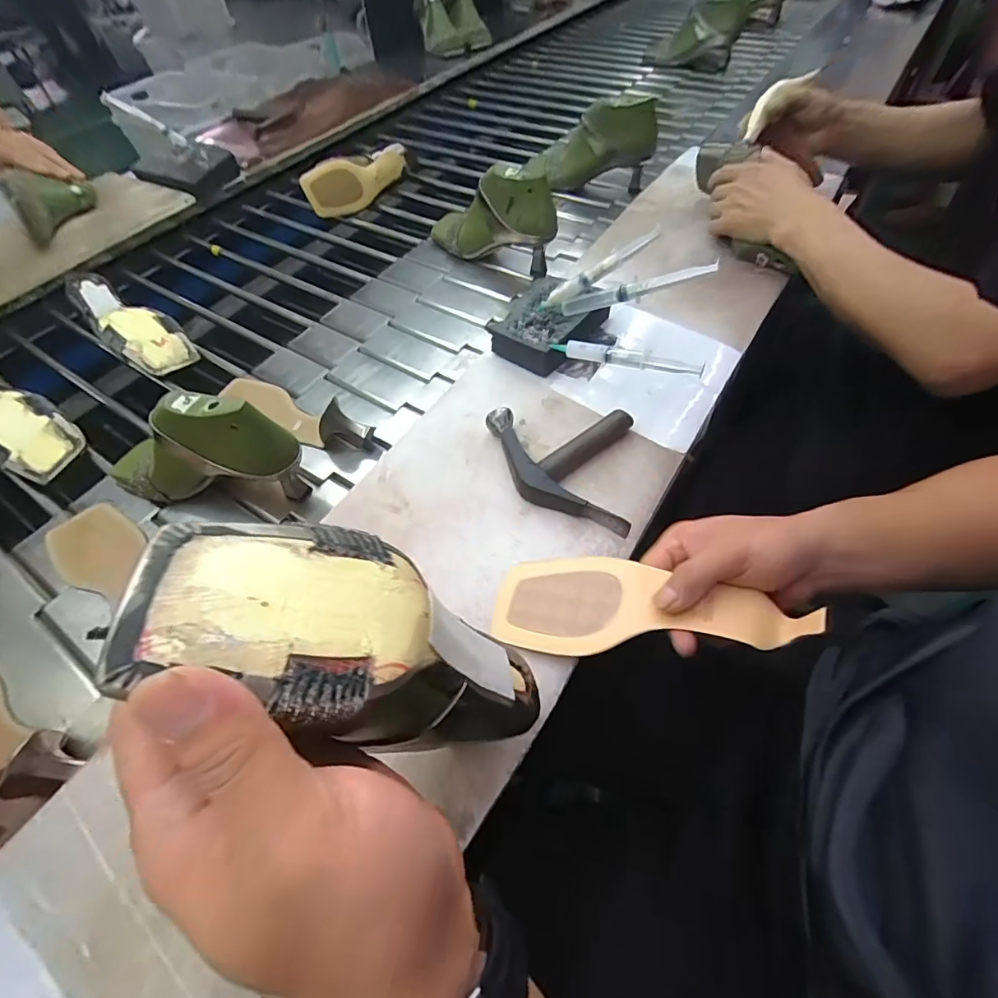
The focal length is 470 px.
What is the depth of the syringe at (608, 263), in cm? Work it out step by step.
Edge pixels: (539, 306), (659, 234)
Real size parallel to the image plane ≈ 15.3 cm
Size in the image = √((659 - 539)² + (306 - 234)²) = 140 px
Distance = focal length · real size / size in the image = 470 · 15.3 / 140 = 51.4 cm
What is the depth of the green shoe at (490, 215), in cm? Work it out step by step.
Edge pixels: (430, 233), (546, 266)
Real size parallel to the image plane ≈ 17.7 cm
Size in the image = √((546 - 430)² + (266 - 233)²) = 121 px
Distance = focal length · real size / size in the image = 470 · 17.7 / 121 = 68.8 cm
